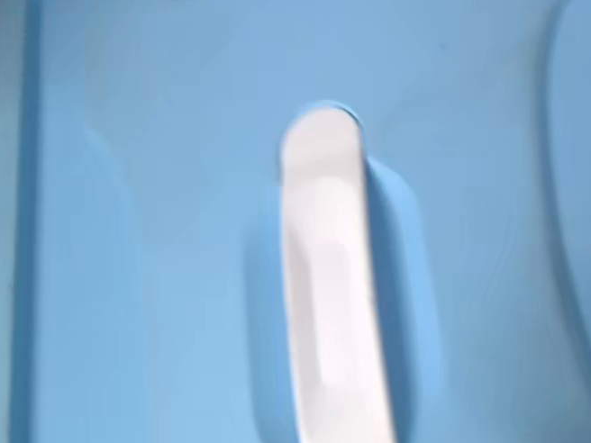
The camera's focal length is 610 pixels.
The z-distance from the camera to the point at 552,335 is 131 mm.
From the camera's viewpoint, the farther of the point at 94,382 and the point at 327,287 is the point at 94,382.
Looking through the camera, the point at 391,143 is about 169 mm away.
